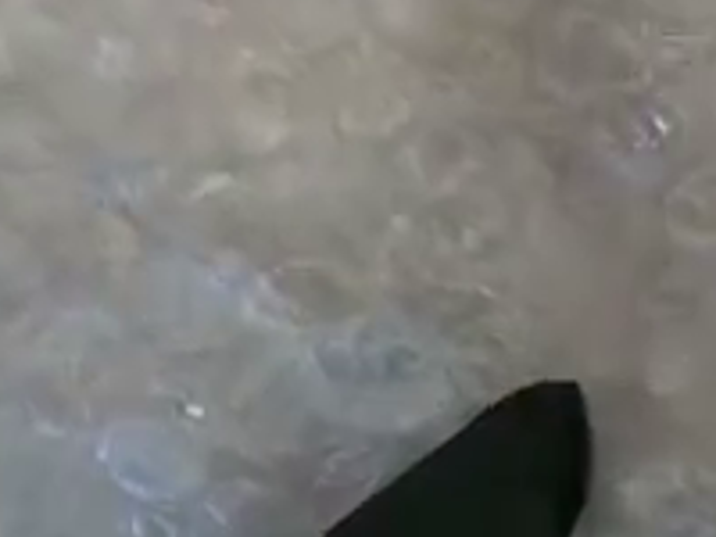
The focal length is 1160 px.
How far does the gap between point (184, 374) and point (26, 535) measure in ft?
0.063

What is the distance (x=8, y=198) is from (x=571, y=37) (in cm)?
5.5

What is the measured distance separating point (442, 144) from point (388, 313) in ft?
0.056

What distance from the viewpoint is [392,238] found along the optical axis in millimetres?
113

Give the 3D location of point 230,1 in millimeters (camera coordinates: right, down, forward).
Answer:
(-12, -26, 116)

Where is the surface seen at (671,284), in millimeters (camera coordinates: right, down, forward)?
(31, 2, 112)

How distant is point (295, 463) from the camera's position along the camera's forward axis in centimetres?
11.2

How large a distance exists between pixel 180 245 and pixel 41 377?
0.017m

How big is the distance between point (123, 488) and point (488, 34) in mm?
54

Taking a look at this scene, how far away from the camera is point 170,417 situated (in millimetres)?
112

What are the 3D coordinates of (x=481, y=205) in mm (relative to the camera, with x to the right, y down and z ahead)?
(12, -6, 113)

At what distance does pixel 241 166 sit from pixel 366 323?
1.9 centimetres

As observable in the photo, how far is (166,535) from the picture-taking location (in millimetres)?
111

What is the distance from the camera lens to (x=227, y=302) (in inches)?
4.46

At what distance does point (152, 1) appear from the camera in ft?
0.383

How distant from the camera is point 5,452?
11.3 centimetres

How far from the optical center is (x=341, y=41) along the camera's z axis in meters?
0.115

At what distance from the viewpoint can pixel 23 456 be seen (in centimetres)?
11.3
